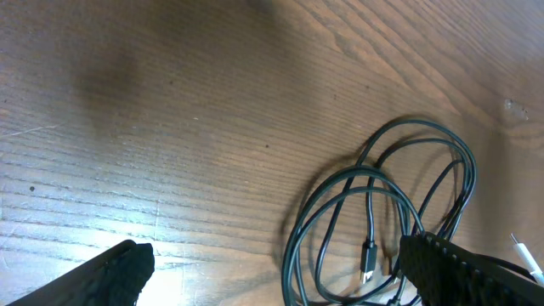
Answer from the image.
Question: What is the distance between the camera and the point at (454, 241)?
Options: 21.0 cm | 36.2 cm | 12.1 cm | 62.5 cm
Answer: 36.2 cm

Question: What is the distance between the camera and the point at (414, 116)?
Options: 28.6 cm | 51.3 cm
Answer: 28.6 cm

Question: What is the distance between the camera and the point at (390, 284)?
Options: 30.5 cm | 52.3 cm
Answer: 30.5 cm

